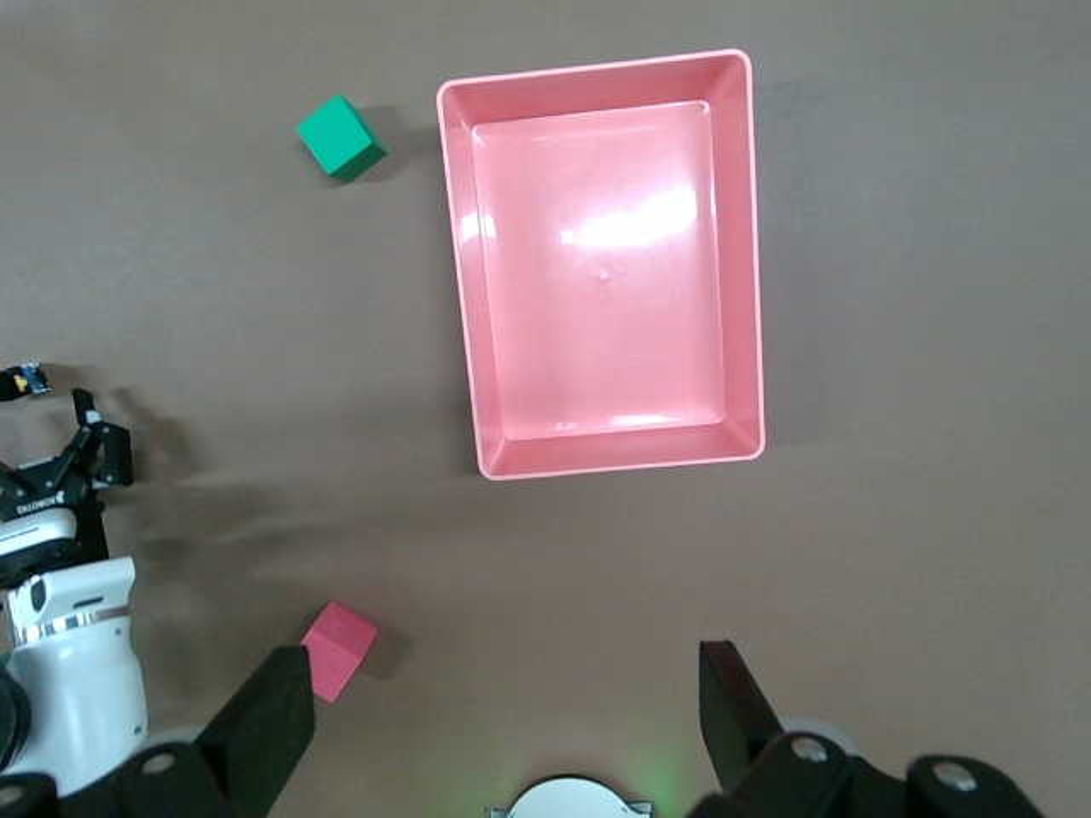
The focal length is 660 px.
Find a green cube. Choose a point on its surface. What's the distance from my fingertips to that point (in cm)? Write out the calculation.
Where the fingertips would meet: at (506, 651), depth ≈ 16.4 cm
Green cube: at (338, 137), depth ≈ 56.1 cm
Ahead = object depth - fingertip depth = 56.1 - 16.4 = 39.7 cm
Right of the fingertips ≈ -17.0 cm
Down from the fingertips ≈ -29.5 cm
Total distance = √(ahead² + right² + down²) = √(39.7² + (-17.0)² + (-29.5)²) = 52.3 cm
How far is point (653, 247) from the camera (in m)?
0.612
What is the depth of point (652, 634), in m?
0.696
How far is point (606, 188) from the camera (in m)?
0.603
